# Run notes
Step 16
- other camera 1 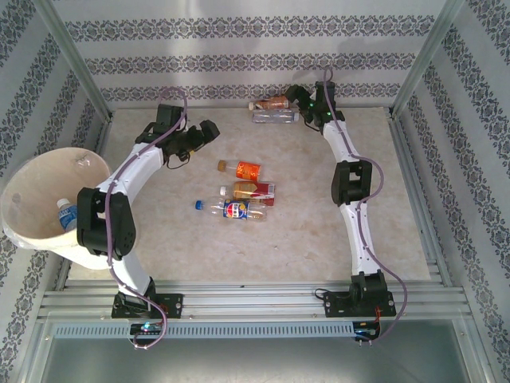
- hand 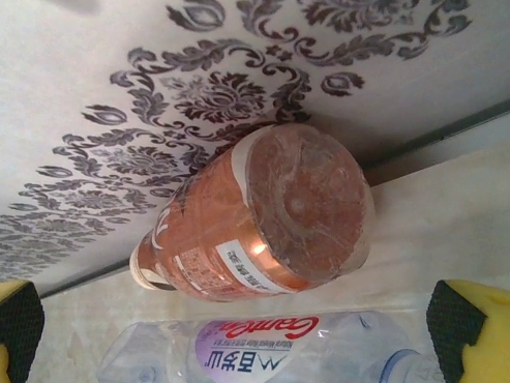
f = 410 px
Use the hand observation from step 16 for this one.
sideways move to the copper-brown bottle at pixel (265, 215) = Right by 0.3 inches.
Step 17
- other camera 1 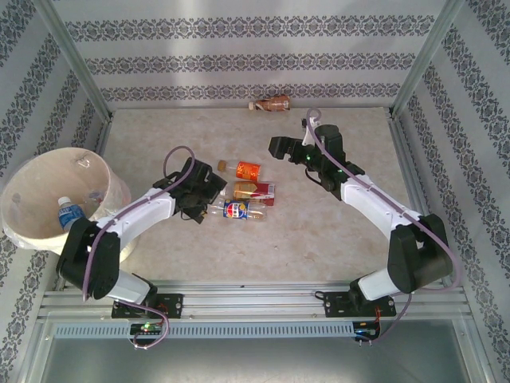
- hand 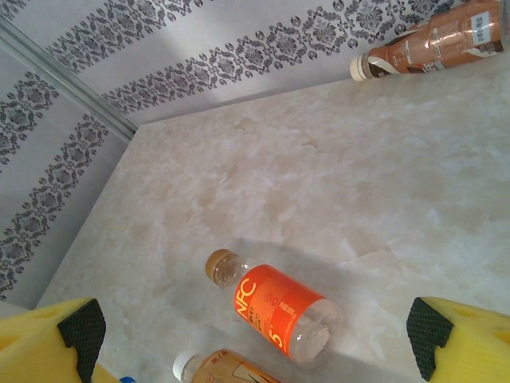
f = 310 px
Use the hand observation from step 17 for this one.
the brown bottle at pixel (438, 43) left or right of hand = Right.
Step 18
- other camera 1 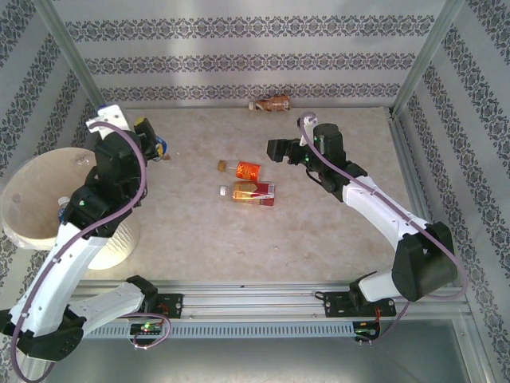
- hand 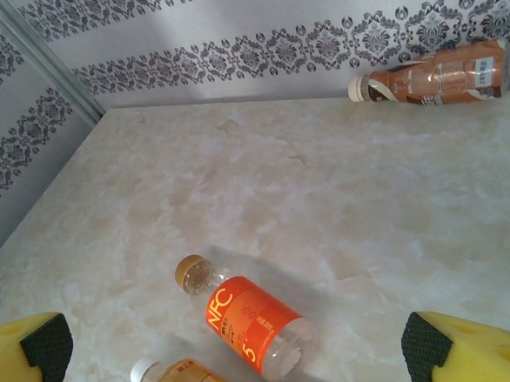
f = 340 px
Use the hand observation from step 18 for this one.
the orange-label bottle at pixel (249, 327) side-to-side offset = Right by 0.4 inches.
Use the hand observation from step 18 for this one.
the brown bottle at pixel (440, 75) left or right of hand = Right.
